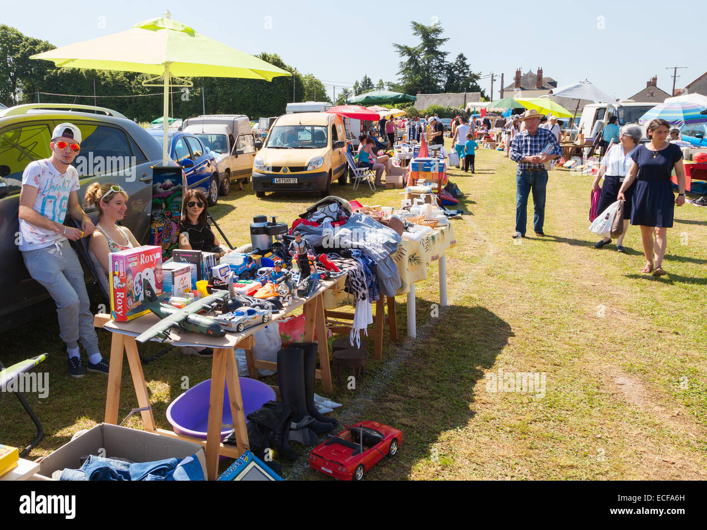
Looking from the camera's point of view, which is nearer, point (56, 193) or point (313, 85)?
point (56, 193)

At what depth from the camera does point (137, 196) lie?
5.59m

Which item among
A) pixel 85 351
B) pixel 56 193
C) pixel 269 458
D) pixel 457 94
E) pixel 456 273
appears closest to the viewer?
pixel 269 458

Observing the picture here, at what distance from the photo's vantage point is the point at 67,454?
2684mm

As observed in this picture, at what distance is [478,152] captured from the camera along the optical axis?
27.8 meters

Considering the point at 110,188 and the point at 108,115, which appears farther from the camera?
the point at 108,115

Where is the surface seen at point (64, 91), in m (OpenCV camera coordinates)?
(-24.44, -14.67, 44.62)

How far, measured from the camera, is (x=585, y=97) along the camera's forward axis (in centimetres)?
2980

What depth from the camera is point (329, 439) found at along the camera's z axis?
3.44m

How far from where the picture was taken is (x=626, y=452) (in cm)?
355

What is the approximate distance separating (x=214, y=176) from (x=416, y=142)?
13874 millimetres

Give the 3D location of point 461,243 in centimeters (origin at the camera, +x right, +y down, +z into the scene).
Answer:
(186, -37, 911)

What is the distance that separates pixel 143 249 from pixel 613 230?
269 inches

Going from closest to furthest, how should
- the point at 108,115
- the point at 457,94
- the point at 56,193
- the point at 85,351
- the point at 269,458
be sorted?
the point at 269,458
the point at 56,193
the point at 85,351
the point at 108,115
the point at 457,94

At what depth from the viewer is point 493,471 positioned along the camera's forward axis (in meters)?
3.32

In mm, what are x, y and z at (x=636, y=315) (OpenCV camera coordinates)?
(3204, 574, 5993)

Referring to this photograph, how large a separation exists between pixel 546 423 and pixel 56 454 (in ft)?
10.3

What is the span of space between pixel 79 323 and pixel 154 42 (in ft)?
9.93

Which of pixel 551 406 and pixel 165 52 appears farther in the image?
pixel 165 52

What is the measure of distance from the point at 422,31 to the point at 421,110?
29677 millimetres

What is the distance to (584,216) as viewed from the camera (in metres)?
11.5

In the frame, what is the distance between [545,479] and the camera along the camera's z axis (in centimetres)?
326
